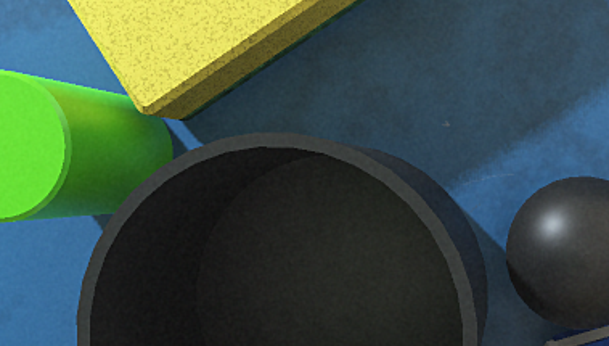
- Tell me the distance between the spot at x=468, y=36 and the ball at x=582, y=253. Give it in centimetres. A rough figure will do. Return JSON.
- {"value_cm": 8}
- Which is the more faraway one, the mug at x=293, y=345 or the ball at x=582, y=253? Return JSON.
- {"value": "mug"}
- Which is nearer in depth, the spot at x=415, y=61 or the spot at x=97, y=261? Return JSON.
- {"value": "spot at x=97, y=261"}
